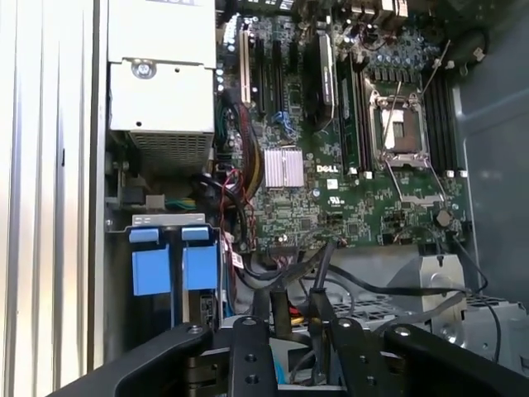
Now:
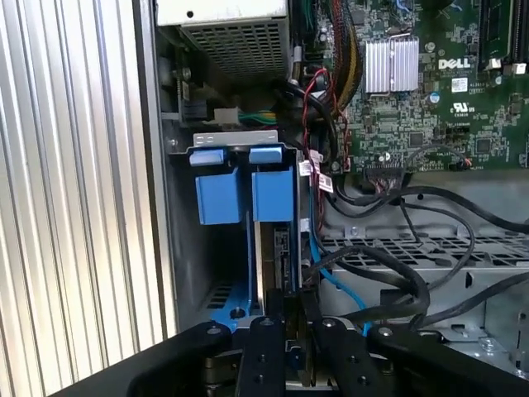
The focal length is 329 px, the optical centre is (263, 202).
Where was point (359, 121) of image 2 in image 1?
[261, 209]
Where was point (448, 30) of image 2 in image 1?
[321, 145]
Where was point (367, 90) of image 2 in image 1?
[267, 185]
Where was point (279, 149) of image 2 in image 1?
[206, 228]
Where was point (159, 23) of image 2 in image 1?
[111, 128]
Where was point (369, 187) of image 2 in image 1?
[272, 264]
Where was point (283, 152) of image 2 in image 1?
[209, 231]
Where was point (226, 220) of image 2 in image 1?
[158, 290]
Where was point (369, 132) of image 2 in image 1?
[269, 218]
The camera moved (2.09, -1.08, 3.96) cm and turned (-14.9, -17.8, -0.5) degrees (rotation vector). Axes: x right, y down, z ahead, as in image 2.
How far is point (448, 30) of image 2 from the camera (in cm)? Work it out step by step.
Match in image 1: (321, 145)
Lens distortion: small
Without the rotation = (321, 145) rotated by (14.9, 17.8, 0.5) degrees = (449, 38)
Shift in y = 38 - 30 = 8 px, too small to triangulate
Depth by eye ≈ 27.5 cm
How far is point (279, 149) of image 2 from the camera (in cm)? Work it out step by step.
Match in image 1: (206, 228)
Lens distortion: small
Without the rotation = (206, 228) rotated by (14.9, 17.8, 0.5) degrees = (310, 141)
Shift in x = 310 - 279 = 31 px
Pixels from centre = 310 - 263 = 47 px
Depth = (focal length × move right - pixels from centre × move ahead) / shift = (329 × 2.09 - 47 × 3.96) / 31 = (687.61 - 186.12) / 31 = 501.49 / 31 = 16.2 cm
